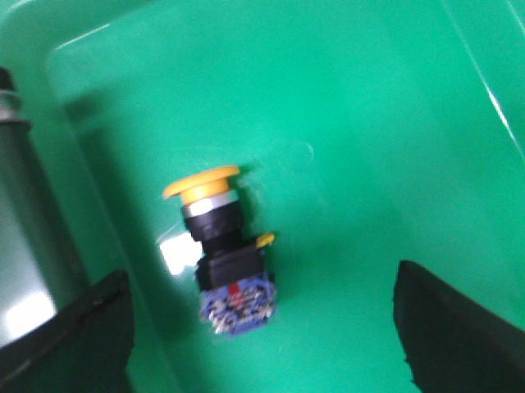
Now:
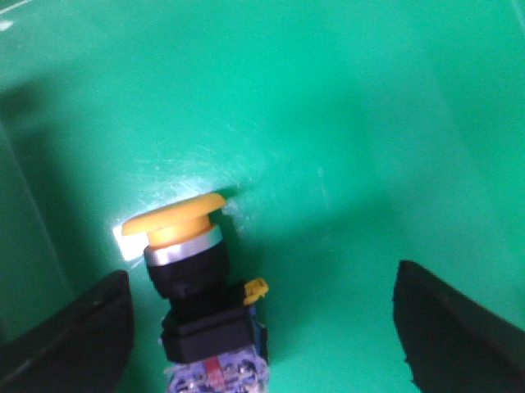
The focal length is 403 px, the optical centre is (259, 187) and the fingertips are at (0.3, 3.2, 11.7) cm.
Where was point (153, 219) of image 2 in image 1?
[186, 181]
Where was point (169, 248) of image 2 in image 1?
[198, 203]
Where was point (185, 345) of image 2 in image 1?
[213, 274]
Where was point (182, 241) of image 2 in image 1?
[208, 198]
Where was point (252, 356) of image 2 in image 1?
[263, 282]
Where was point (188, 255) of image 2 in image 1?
[212, 208]
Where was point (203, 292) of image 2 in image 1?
[225, 235]
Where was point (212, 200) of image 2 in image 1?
[230, 169]
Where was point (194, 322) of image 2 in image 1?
[219, 257]
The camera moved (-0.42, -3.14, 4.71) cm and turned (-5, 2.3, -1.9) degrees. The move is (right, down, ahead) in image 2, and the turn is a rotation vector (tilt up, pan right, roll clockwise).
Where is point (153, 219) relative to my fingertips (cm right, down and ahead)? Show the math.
In image 1: (186, 181)
Lens distortion: small
Without the rotation = (186, 181) rotated by (5, -2.3, 1.9) degrees = (170, 143)
Disparity in y = 143 - 219 = -76 px
Pixels from centre = 143 - 187 = -44 px
Depth = (focal length * move down - pixels from centre * move ahead) / disparity = (403 * (-3.14) - (-44) * 4.71) / (-76) = (-1265.42 - (-207.24)) / (-76) = -1058.18 / (-76) = 13.9 cm
Right of the camera = (x - centre x) * depth / focal length = (153 - 259) * 13.9 / 403 = -3.7 cm
Down from the camera = (y - centre y) * depth / focal length = (219 - 187) * 13.9 / 403 = 1.1 cm
Offset = (right, down, depth) - fingertips = (-3.7, 1.1, 13.9) - (0.3, 3.2, 11.7) = (-4.0, -2.1, 2.2) cm
Between the fingers? no
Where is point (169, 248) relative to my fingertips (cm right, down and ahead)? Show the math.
In image 1: (198, 203)
Lens distortion: small
Without the rotation = (198, 203) rotated by (5, -2.3, 1.9) degrees = (181, 165)
Disparity in y = 165 - 248 = -83 px
Pixels from centre = 165 - 187 = -22 px
Depth = (focal length * move down - pixels from centre * move ahead) / disparity = (403 * (-3.14) - (-22) * 4.71) / (-83) = (-1265.42 - (-103.62)) / (-83) = -1161.8 / (-83) = 14.0 cm
Right of the camera = (x - centre x) * depth / focal length = (169 - 259) * 14.0 / 403 = -3.1 cm
Down from the camera = (y - centre y) * depth / focal length = (248 - 187) * 14.0 / 403 = 2.1 cm
Offset = (right, down, depth) - fingertips = (-3.1, 2.1, 14.0) - (0.3, 3.2, 11.7) = (-3.4, -1.1, 2.3) cm
Between the fingers? no
